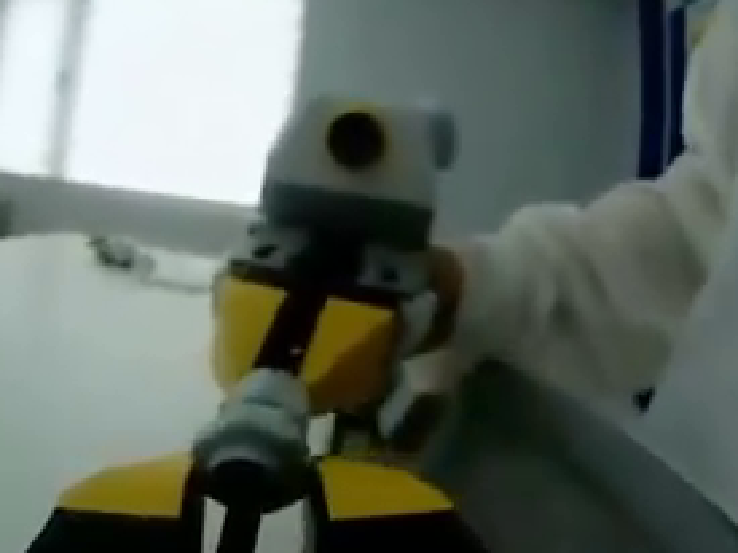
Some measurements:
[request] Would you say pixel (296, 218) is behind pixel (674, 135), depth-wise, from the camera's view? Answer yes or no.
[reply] No
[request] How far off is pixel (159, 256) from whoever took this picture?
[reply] Pixel (159, 256) sits about 1.77 meters away.
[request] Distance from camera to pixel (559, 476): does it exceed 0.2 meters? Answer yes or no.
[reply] Yes
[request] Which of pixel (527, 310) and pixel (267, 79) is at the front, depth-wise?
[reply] Should be pixel (527, 310).
